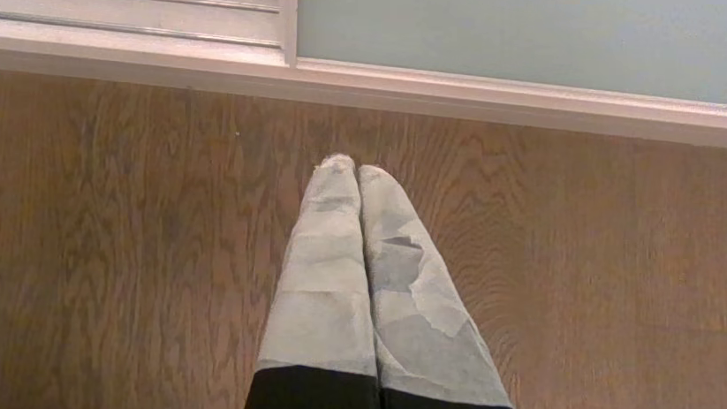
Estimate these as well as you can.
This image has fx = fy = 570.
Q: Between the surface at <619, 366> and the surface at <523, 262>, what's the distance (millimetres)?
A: Straight line: 165mm.
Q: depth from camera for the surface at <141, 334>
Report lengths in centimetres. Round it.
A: Roughly 61cm.
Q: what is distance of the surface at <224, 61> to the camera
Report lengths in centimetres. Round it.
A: Estimated at 61cm.
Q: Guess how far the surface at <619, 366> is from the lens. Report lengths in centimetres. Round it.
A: The depth is 70cm.
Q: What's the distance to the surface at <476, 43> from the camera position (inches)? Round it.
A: Maybe 21in.
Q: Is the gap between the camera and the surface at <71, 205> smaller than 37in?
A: yes
